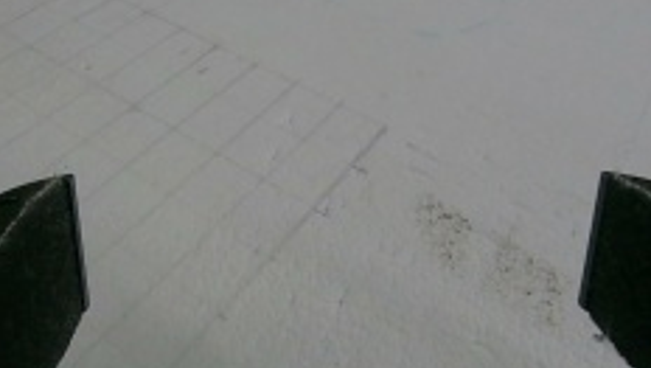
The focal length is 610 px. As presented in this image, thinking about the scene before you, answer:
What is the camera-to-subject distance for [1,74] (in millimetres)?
219

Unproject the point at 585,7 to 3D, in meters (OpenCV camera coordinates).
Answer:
(0.120, -0.082, 0.294)

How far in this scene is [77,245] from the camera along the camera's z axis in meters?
0.09

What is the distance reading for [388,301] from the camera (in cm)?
17.3

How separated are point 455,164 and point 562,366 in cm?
7.5

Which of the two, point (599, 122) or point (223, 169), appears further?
point (599, 122)

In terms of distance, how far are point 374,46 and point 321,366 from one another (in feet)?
0.47

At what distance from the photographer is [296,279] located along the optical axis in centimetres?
17.4

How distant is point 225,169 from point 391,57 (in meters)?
0.09

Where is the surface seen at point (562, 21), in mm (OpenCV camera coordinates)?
(105, -73, 284)

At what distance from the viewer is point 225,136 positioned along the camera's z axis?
21.0 centimetres

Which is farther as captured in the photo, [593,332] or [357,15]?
[357,15]

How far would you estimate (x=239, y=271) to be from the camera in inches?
6.85

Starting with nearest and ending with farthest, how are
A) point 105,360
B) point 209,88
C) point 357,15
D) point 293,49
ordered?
point 105,360
point 209,88
point 293,49
point 357,15

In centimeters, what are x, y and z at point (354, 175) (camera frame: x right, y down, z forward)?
(0.9, -0.3, 20.4)

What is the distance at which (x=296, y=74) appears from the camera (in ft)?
0.78

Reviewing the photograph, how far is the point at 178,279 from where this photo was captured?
0.556 feet

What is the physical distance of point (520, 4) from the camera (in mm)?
290

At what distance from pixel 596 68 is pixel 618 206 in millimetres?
186

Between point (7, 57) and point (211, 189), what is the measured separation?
0.11 meters

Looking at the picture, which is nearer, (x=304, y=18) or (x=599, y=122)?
(x=599, y=122)

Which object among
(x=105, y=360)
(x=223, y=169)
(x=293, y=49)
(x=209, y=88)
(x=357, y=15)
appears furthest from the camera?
(x=357, y=15)

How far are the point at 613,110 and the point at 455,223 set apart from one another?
9.3cm
